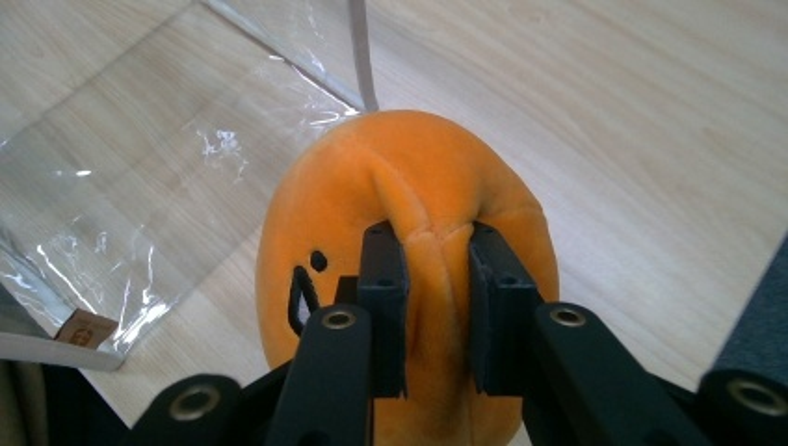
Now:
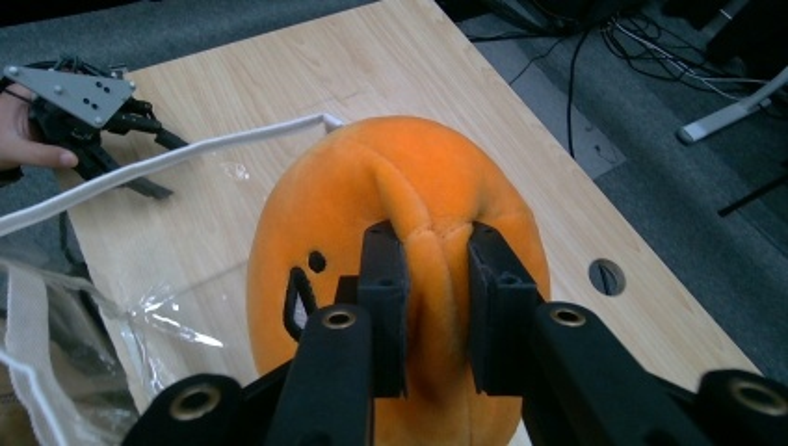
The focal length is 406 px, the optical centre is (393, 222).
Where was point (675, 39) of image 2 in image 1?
out of view
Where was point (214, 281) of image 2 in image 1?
[62, 109]
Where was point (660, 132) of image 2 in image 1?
out of view
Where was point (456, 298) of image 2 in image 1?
moved
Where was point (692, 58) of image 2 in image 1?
out of view
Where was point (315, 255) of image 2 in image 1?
moved
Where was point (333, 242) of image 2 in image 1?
moved
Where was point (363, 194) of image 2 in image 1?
moved
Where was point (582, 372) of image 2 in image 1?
on the gripper
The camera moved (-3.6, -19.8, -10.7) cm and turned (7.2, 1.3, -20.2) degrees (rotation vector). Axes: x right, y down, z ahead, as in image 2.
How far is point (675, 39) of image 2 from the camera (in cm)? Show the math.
Same point in image 1: out of view, so can't triangulate
Depth ~ 180.5 cm
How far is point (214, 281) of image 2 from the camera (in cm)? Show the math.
Same point in image 1: (62, 109)
Lens distortion: small
Without the rotation = (62, 109) rotated by (-7.2, -1.3, 20.2) degrees = (111, 55)
Disparity in y = 55 - 281 = -226 px
Pixels from centre = 55 - 222 = -167 px
Depth = (focal length * move down - pixels from centre * move ahead) / disparity = (406 * (-19.8) - (-167) * (-10.7)) / (-226) = (-8038.8 - 1786.9) / (-226) = -9825.7 / (-226) = 43.5 cm
